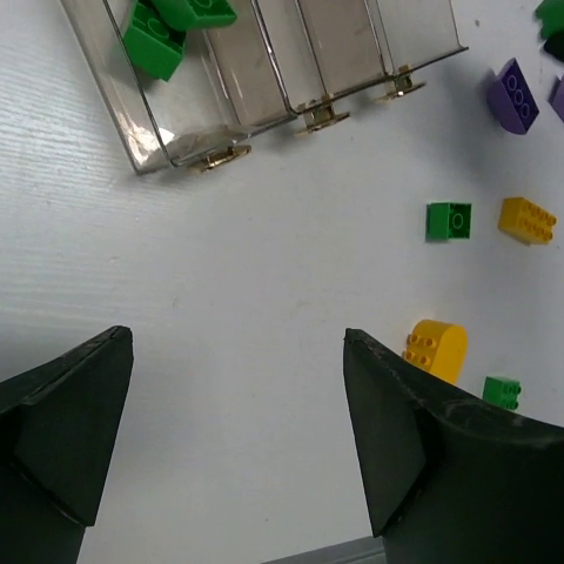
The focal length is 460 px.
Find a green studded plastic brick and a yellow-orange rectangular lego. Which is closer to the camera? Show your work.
Green studded plastic brick: at (155, 47), depth ≈ 24.4 cm
Yellow-orange rectangular lego: at (523, 220), depth ≈ 45.0 cm
Compare the depths: 24.4 < 45.0
Answer: green studded plastic brick
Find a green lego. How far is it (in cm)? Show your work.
Location: (447, 222)
Edges: (427, 221), (470, 221)
Apparent size = 470 − 427 = 43 px
Physical size ≈ 3.9 cm
Distance = focal length × physical size / apparent size = 460 × 3.9 / 43 = 41.7 cm
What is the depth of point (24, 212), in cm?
25.4
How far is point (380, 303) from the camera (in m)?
0.396
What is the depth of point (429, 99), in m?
0.398
